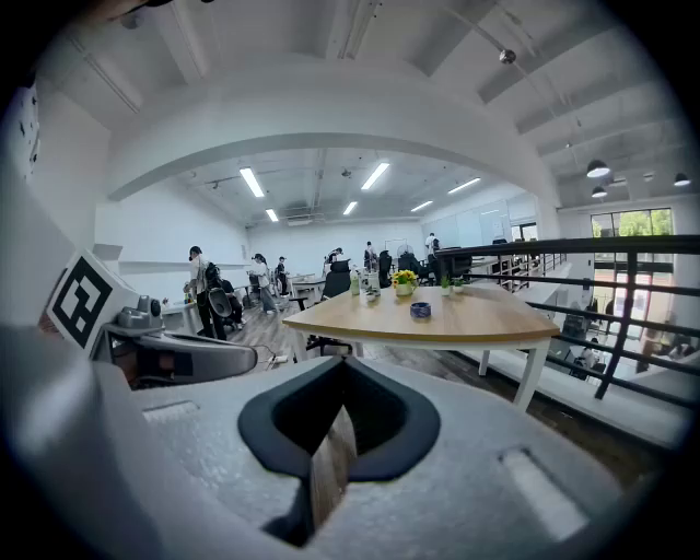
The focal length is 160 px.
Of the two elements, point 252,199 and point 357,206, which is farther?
point 357,206

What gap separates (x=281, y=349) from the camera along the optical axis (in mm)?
2072

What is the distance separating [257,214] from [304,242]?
6.776 feet

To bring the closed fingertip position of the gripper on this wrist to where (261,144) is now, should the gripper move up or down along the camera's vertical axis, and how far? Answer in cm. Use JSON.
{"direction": "up", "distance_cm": 121.2}

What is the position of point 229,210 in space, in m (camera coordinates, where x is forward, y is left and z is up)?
(4.302, 3.621, 2.115)

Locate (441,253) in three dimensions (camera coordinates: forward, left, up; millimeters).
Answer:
(1532, -971, 257)

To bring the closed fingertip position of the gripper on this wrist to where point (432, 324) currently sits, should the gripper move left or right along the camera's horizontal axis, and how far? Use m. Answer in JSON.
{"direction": "right", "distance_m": 0.339}

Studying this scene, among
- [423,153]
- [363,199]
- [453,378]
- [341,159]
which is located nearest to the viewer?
[453,378]

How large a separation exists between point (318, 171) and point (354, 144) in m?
2.824

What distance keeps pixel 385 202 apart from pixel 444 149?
4.565 metres

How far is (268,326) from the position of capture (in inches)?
121.01

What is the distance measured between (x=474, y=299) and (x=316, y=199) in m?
5.553

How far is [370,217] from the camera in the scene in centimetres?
576.0

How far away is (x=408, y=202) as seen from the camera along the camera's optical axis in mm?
5804

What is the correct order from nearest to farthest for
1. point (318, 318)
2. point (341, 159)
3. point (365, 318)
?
1. point (365, 318)
2. point (318, 318)
3. point (341, 159)

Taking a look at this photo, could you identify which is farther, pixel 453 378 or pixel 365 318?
pixel 453 378

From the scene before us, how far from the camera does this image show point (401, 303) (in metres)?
0.903

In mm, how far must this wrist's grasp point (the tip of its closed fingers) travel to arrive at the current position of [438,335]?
520

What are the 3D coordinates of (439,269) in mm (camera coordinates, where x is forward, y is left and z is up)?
(1649, -1012, 96)

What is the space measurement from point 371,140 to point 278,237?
4.985 metres

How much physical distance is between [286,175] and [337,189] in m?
1.800

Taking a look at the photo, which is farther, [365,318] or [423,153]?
[423,153]

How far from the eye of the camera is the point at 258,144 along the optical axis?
1.094 metres

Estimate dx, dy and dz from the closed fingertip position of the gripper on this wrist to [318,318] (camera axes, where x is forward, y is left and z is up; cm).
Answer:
(75.1, 13.6, -16.2)

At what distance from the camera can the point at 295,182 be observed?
13.094ft

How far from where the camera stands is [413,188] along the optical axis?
513.2 centimetres

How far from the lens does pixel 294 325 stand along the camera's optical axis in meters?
0.844
